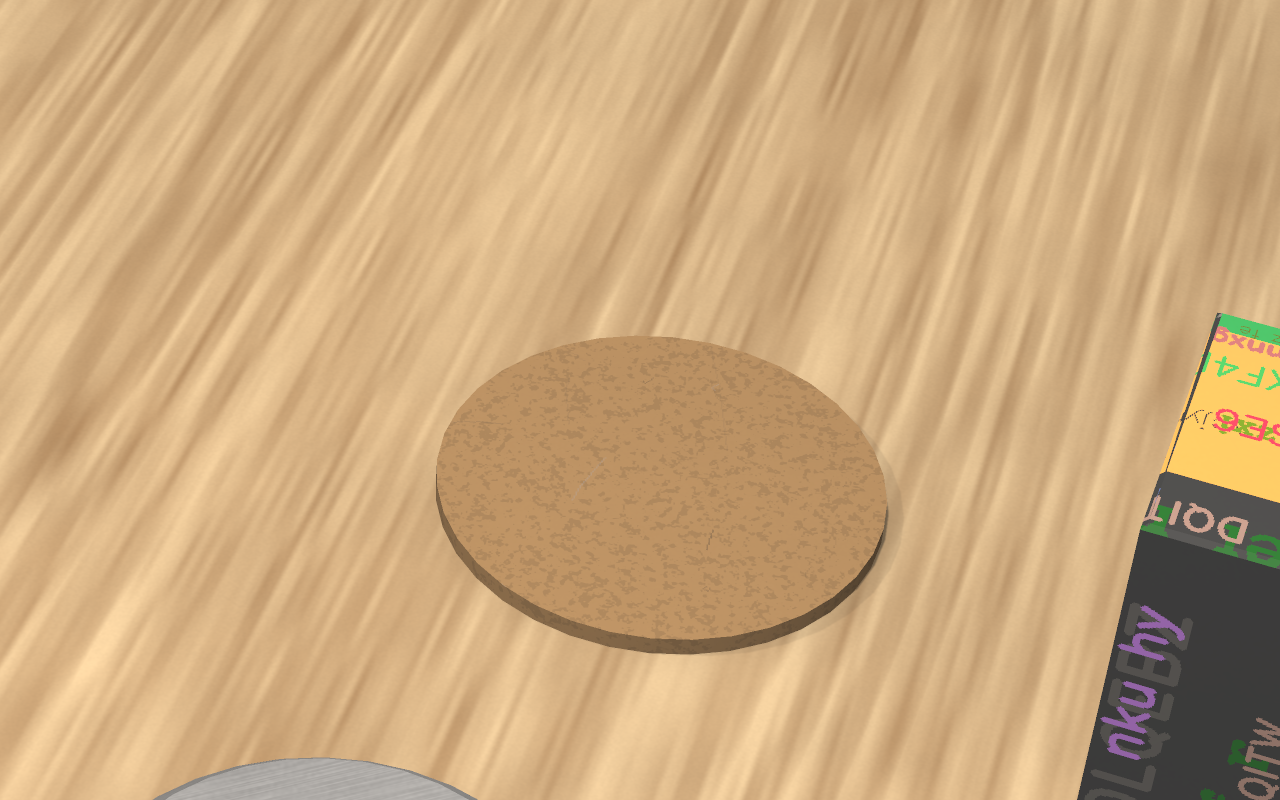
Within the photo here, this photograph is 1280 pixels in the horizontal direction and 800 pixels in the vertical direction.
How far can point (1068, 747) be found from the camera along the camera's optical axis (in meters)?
0.700

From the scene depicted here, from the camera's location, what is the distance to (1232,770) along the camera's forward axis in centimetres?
50.1

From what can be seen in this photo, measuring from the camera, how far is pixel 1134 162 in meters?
0.845

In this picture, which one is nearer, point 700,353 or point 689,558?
point 689,558

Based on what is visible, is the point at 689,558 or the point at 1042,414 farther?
the point at 1042,414

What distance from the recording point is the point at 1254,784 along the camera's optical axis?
501 mm

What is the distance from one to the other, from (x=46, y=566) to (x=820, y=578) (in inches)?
5.95

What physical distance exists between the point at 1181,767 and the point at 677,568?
23.0 cm

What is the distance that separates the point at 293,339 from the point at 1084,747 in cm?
19.0

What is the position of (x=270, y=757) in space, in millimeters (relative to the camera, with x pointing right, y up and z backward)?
(-68, -66, -681)

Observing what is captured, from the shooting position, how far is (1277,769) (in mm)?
498

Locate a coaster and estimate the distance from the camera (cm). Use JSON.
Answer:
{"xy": [660, 495], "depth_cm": 73.9}

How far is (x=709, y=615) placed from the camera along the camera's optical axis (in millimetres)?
714

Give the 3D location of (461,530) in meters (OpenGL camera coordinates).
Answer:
(-0.035, -0.026, -0.726)

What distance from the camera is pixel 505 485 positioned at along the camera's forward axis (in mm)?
737

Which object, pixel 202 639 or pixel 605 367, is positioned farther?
pixel 605 367

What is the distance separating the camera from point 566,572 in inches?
28.33

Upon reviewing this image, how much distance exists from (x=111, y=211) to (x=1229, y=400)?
360 millimetres
